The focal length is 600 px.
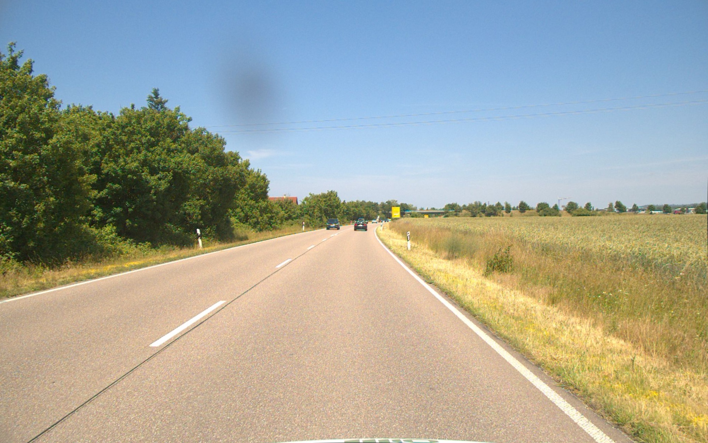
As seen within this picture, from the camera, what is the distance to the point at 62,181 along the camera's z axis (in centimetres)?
2070

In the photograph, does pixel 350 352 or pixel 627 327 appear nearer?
pixel 350 352

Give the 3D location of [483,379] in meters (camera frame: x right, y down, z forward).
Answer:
(1.23, 1.53, 5.91)

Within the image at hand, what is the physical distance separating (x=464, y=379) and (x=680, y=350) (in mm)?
3828

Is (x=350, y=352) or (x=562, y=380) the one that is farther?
(x=350, y=352)

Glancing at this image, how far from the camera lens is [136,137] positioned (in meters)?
30.3

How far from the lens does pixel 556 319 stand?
10274mm

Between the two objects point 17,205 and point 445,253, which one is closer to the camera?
point 17,205

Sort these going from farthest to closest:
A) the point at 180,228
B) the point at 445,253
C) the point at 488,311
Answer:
the point at 180,228, the point at 445,253, the point at 488,311

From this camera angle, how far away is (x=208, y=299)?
1156 cm

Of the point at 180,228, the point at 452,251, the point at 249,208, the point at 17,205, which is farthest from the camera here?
the point at 249,208

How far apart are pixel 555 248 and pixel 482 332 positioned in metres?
15.2

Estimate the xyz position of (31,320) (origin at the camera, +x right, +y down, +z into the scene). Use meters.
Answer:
(-5.07, 1.50, 9.20)

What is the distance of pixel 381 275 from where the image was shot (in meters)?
16.6

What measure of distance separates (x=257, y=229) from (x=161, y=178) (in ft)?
97.7

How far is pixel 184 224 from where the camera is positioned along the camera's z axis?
1562 inches

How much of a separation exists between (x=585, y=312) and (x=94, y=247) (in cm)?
2117

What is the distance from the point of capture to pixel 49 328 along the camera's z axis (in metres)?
8.53

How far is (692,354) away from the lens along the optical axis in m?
7.40

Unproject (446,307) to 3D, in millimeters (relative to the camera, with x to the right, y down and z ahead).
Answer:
(1550, 1523, 10625)

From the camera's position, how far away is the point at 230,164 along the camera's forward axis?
43.3 meters

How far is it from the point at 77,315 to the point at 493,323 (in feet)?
21.4

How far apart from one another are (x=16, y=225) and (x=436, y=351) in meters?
17.2
